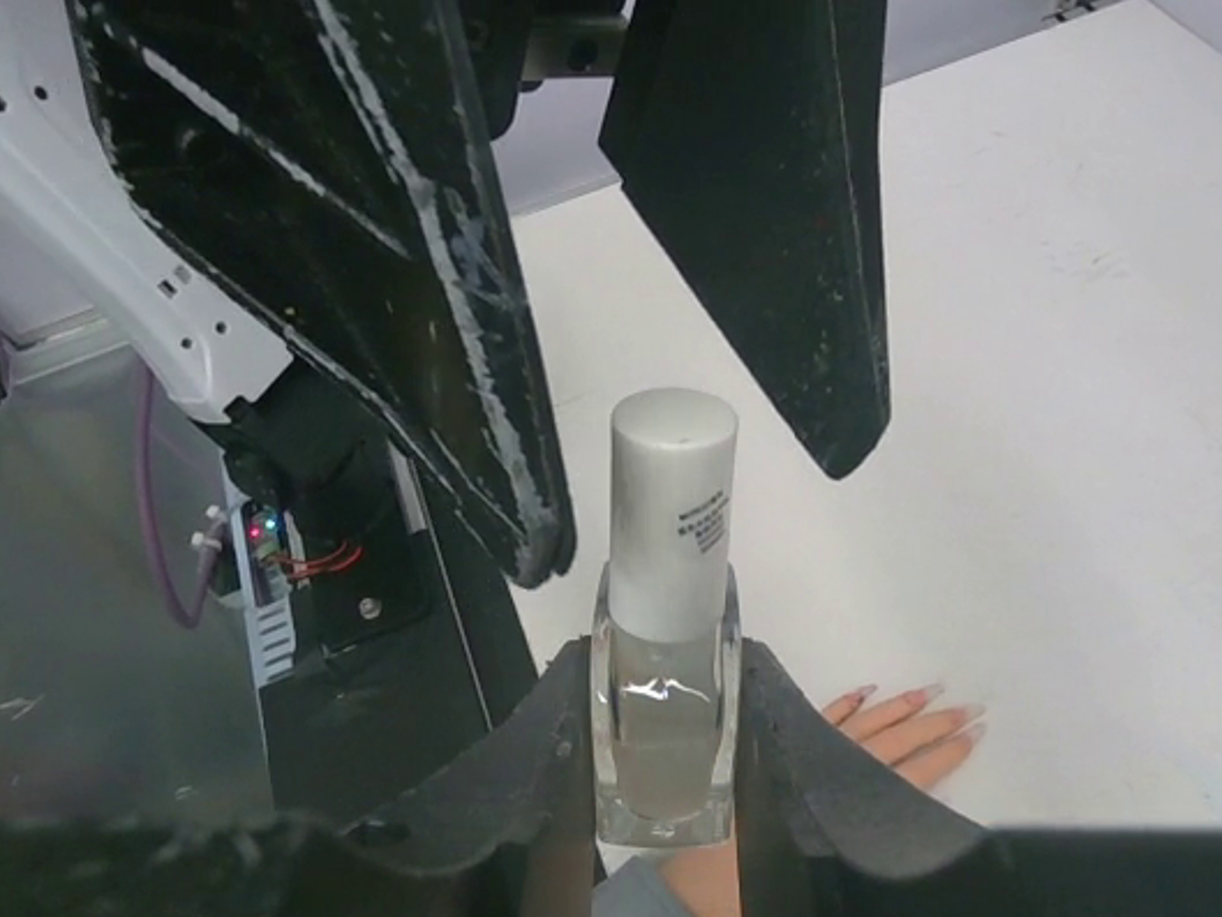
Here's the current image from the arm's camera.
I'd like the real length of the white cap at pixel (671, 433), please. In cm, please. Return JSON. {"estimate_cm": 3.2}
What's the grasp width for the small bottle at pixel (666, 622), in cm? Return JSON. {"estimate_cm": 2.0}
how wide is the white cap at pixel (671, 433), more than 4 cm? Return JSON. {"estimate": false}
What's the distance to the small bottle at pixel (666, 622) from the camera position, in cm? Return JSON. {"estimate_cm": 11.7}
